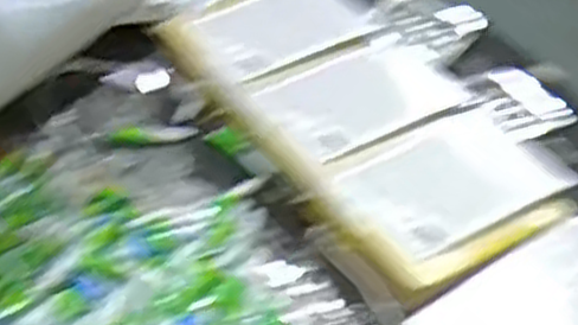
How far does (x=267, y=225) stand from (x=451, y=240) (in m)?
0.156

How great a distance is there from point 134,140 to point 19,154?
108 mm

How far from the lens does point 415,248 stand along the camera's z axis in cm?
74.2

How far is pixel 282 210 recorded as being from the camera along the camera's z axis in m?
0.802

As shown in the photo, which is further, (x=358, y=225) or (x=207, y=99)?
(x=207, y=99)

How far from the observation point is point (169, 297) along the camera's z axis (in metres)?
0.711

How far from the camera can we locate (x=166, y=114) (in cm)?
91.1

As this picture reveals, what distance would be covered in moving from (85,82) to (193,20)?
0.422ft

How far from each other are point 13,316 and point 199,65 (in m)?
0.343

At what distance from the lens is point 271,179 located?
83.0 cm

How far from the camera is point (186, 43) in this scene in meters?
0.938

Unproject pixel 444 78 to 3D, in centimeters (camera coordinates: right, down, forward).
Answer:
(15.1, -8.1, 90.7)

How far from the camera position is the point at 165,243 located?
0.751m

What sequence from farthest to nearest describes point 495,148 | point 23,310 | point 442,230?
1. point 495,148
2. point 442,230
3. point 23,310

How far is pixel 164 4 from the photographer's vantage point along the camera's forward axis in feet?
3.312

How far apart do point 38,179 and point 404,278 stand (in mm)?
326

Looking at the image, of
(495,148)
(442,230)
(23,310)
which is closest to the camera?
(23,310)

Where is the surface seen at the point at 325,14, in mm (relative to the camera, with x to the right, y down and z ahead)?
(37, -153, 970)

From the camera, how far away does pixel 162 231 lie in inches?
29.97

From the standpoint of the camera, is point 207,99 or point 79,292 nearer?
point 79,292

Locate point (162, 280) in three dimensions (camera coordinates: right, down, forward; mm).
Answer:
(-99, 93, 721)

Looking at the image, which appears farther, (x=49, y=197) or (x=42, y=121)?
(x=42, y=121)

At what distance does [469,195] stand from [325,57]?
8.47 inches
